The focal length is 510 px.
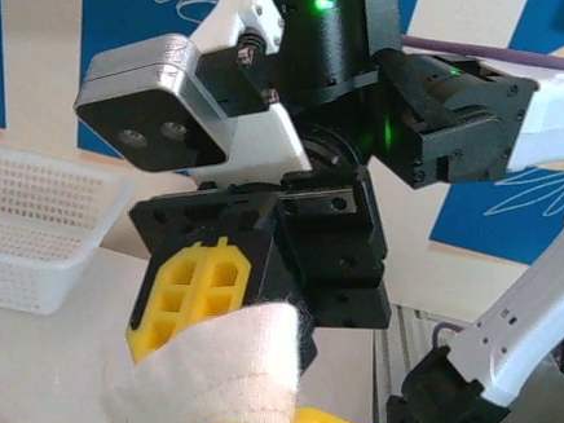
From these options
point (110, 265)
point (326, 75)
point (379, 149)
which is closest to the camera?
point (326, 75)

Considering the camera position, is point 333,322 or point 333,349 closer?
point 333,322

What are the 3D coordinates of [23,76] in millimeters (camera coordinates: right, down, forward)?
(-365, -190, 728)

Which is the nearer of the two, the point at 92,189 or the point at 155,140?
the point at 155,140

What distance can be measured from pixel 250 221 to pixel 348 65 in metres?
0.098

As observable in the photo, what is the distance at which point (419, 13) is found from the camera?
0.634 m

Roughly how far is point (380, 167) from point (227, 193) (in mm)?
540

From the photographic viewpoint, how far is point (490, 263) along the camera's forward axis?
0.755 m

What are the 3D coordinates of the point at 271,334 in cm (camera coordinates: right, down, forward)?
(-0.2, 2.2, 8.8)

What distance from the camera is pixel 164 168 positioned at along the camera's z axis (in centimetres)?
18.9

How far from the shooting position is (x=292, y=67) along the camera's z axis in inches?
9.15

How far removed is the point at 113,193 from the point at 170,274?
61.2 cm

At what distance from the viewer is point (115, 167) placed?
0.767m

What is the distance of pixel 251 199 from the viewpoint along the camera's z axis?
0.192 meters

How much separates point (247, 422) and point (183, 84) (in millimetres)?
108

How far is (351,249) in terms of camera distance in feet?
0.629

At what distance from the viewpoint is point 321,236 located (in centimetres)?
19.5

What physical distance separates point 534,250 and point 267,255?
68.1cm

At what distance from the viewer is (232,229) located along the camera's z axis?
185 mm

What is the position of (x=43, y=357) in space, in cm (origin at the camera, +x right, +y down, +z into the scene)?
(-26.5, 16.2, 55.0)

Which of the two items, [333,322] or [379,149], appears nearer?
[333,322]

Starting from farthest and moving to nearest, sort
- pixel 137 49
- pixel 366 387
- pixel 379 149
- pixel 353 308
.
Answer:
pixel 366 387 > pixel 379 149 > pixel 353 308 > pixel 137 49

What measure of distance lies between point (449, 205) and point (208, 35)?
617 millimetres
